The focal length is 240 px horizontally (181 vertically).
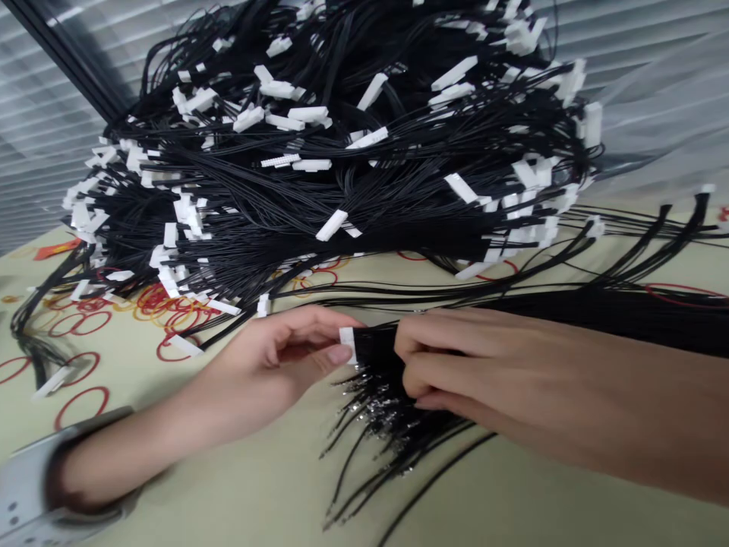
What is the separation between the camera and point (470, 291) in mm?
220

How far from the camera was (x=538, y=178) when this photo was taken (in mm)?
217

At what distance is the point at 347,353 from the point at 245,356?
6.0cm

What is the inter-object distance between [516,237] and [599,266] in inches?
2.74

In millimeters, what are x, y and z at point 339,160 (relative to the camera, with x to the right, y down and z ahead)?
(-23, -128, 203)

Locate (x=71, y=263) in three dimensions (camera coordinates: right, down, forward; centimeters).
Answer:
(-32.3, -1.5, 20.1)

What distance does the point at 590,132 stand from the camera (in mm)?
178

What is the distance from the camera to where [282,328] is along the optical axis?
13.2cm

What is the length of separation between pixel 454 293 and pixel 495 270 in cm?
5.0

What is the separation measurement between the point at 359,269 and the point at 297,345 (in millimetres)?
118

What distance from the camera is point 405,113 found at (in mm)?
191

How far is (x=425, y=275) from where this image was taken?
237mm

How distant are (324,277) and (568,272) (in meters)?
0.20

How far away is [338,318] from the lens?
153 millimetres

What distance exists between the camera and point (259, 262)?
20.4 cm

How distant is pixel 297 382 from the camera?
0.11 meters

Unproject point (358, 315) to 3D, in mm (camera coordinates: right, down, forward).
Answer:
(-7, 46, 200)
